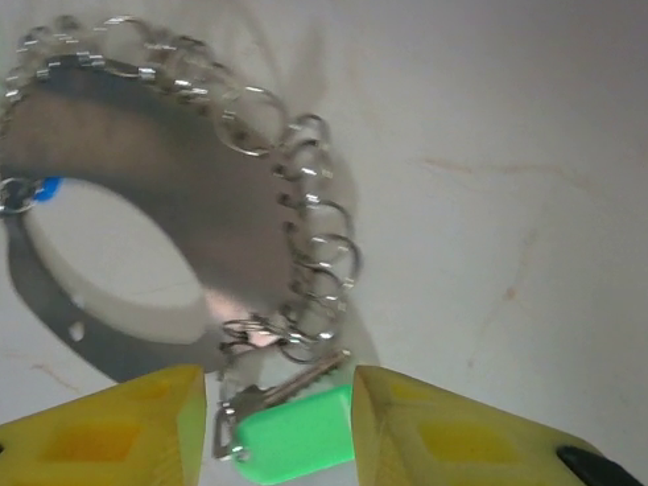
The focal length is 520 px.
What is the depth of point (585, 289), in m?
0.133
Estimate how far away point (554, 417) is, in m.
0.135
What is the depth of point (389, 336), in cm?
15.7
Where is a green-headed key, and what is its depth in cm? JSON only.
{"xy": [301, 436], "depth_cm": 15.3}
